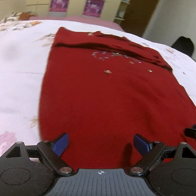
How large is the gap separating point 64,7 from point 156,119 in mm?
2749

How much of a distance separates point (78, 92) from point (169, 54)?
1.971 ft

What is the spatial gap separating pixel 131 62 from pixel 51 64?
0.672 ft

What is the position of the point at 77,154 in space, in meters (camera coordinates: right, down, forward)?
(-0.024, 0.063, 0.124)

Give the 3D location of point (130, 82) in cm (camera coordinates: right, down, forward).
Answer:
(6.8, -3.4, 24.9)

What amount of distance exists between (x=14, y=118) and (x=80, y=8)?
274.4cm

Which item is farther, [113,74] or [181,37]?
[181,37]

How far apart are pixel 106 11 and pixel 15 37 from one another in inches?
103.40

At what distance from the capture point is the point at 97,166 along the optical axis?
0.120 metres

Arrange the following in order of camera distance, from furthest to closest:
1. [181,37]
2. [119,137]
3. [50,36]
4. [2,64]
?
[181,37] → [50,36] → [2,64] → [119,137]

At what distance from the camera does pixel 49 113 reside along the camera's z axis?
0.502 feet

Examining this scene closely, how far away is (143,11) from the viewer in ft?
8.482

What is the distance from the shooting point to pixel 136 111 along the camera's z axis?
0.198m

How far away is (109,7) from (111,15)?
0.208 m

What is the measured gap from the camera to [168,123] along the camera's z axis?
197 mm

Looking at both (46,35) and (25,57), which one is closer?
(25,57)

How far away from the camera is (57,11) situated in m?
2.004

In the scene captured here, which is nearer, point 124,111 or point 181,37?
point 124,111

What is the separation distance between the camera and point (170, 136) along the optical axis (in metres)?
0.177

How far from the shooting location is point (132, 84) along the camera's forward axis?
0.243 m

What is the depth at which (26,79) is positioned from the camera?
0.587ft

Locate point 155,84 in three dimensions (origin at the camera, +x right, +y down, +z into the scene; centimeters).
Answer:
(13.7, -3.3, 27.0)

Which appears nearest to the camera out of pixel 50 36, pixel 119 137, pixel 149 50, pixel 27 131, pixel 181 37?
pixel 27 131
